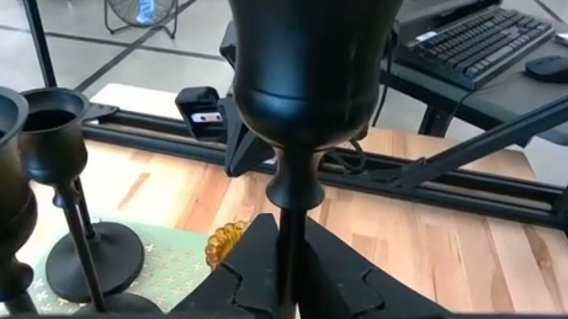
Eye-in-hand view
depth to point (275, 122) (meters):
0.08
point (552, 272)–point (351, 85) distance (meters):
0.56
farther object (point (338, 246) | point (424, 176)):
point (424, 176)
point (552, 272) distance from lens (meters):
0.51
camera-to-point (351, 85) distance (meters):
0.08
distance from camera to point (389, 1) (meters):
0.07
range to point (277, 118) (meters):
0.08
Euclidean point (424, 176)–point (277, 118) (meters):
0.53
